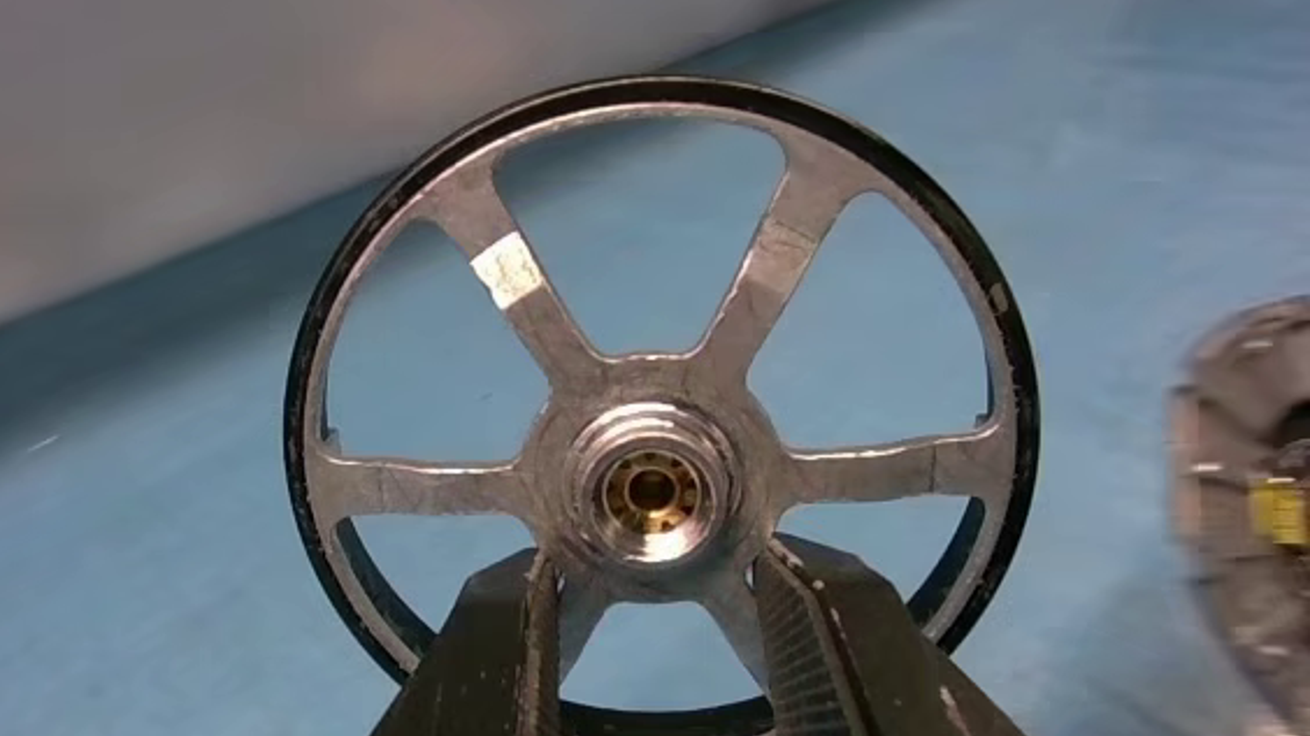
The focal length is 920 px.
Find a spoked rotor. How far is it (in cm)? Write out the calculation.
Location: (651, 477)
Opposite edges: (292, 372), (1035, 386)
Size in the image = √((1035 - 292)² + (386 - 372)²) = 743 px
Real size ≈ 8.2 cm
Depth = focal length · real size / size in the image = 920 · 8.2 / 743 = 10.2 cm
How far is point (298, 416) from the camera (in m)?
0.104
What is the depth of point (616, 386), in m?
0.099
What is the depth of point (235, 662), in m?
0.299
